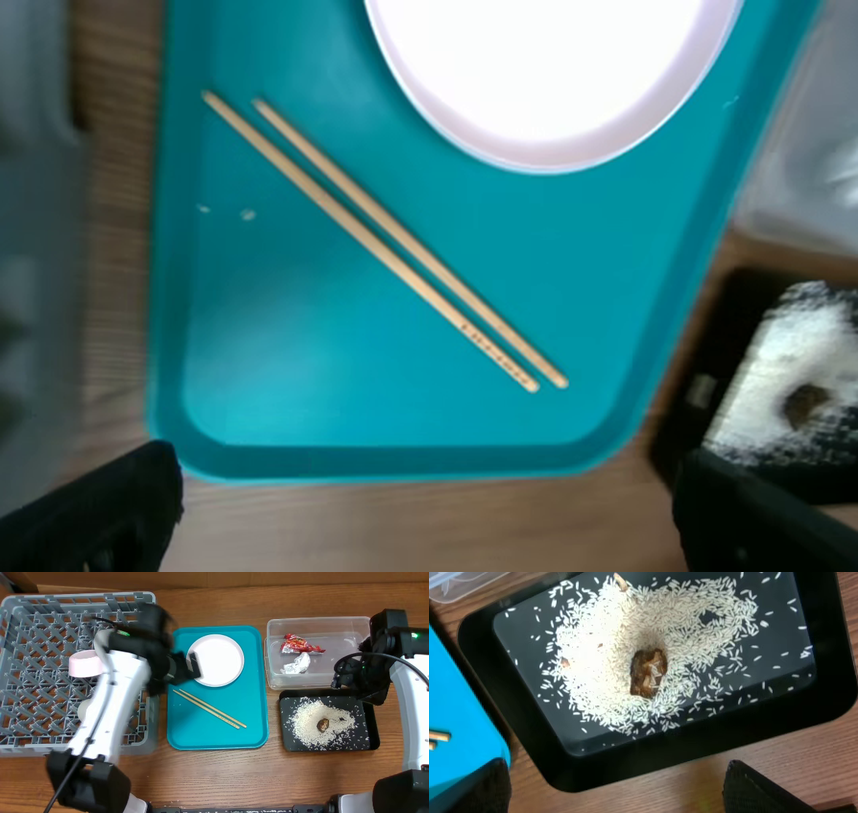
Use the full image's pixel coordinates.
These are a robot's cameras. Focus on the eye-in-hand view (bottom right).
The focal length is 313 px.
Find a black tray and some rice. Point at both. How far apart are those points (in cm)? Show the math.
Black tray: at (811, 697), depth ≈ 26.8 cm
Rice: at (695, 615), depth ≈ 25.6 cm
Difference in the image plane ≈ 12.5 cm
Depth difference = 26.8 - 25.6 = 1.2 cm
Total distance = √(difference in the image plane² + depth difference²) = √(12.5² + 1.2²) = 12.6 cm
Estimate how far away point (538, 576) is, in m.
0.259
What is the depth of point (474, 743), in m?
0.334
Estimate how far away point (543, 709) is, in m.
0.307
